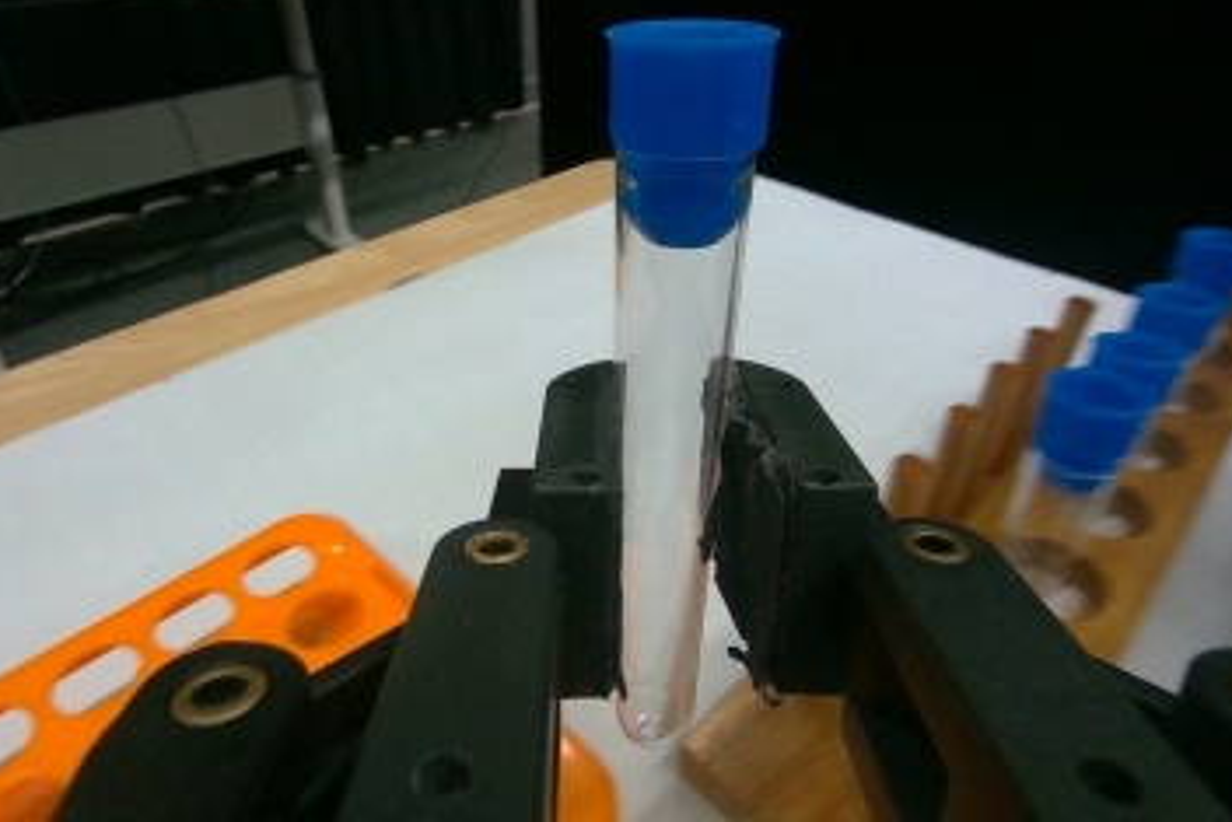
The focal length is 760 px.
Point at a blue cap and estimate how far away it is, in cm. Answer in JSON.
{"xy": [1097, 407], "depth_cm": 13.0}
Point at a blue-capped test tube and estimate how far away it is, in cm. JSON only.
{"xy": [687, 64], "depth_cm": 5.8}
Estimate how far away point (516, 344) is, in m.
0.373
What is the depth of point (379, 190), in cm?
211.6
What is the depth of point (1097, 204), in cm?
83.8
